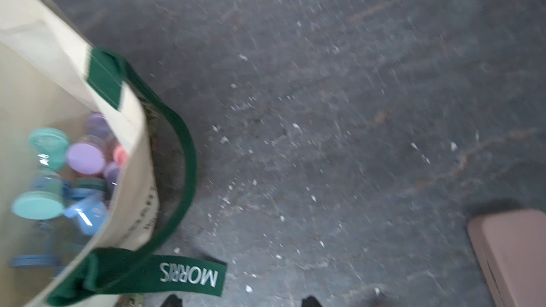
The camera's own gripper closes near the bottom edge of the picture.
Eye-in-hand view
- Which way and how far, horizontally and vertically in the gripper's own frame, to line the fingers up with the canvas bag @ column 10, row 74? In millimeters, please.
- You'd move 270 mm to the left and 56 mm up.
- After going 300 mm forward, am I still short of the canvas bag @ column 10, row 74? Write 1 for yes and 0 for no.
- 0
